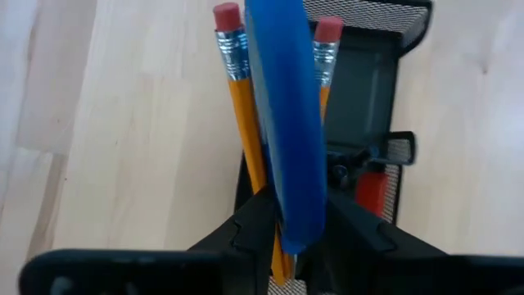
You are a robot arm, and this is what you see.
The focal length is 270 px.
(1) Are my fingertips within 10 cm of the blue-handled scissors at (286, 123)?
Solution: yes
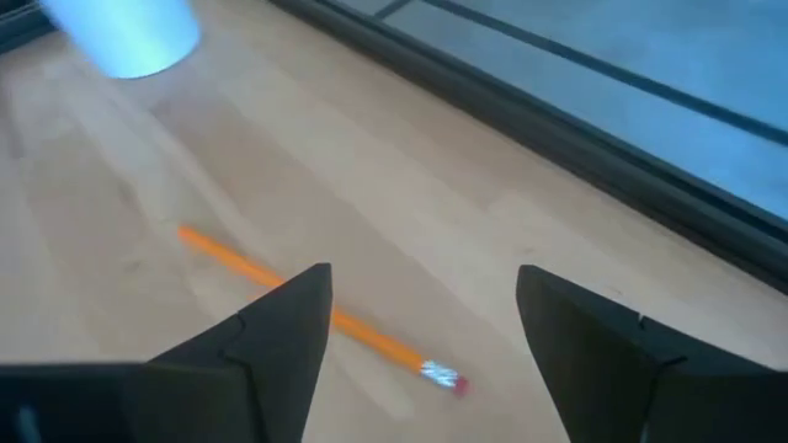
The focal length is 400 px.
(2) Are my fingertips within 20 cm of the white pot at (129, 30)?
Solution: no
